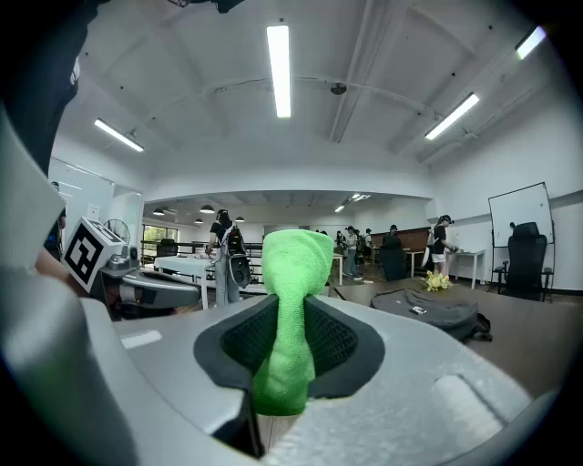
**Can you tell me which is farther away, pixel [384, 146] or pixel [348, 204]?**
pixel [348, 204]

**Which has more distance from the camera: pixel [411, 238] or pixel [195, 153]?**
pixel [411, 238]

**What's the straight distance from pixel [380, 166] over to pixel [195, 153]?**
about 4.43 meters

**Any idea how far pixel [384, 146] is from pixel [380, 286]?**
about 3.49 meters

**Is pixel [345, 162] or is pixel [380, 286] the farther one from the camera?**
pixel [345, 162]

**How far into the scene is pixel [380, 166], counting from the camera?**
about 2.71 meters

